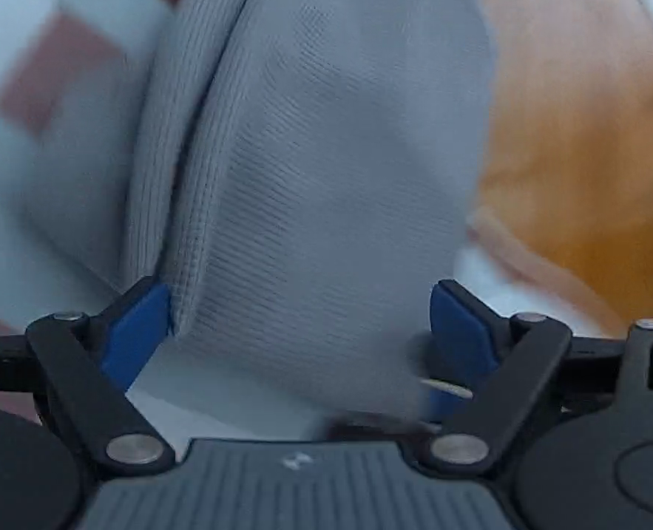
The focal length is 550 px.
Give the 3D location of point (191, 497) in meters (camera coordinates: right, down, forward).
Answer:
(-0.015, 0.028, 0.060)

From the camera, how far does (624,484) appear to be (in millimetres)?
59

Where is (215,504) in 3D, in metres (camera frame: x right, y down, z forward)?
(-0.012, 0.028, 0.060)

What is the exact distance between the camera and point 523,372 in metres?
0.085

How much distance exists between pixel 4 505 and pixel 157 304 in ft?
0.258

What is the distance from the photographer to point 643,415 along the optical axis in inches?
2.79

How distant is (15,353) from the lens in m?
0.090

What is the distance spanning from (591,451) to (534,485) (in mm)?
11

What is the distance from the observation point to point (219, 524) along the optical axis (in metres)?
0.057

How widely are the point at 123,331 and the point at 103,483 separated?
5.0 cm

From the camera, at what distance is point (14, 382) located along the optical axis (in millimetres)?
90

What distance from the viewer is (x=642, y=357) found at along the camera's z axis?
8.6cm

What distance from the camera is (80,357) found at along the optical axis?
8.8cm

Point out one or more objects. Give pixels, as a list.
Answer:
- folded grey garment (325, 119)
